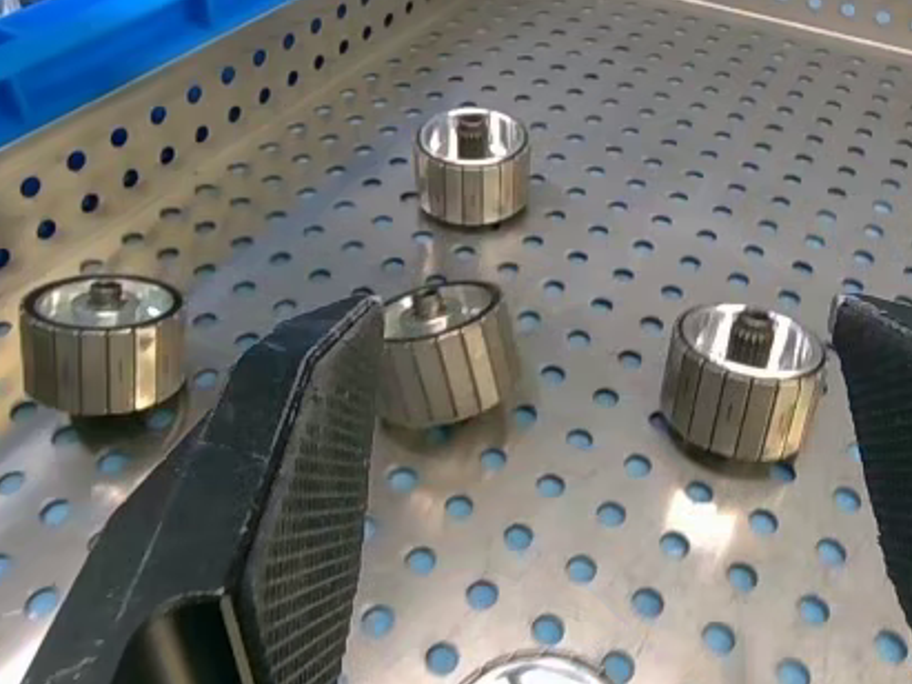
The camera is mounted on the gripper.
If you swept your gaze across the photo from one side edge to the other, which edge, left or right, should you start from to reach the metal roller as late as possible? left
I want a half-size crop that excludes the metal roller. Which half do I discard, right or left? right
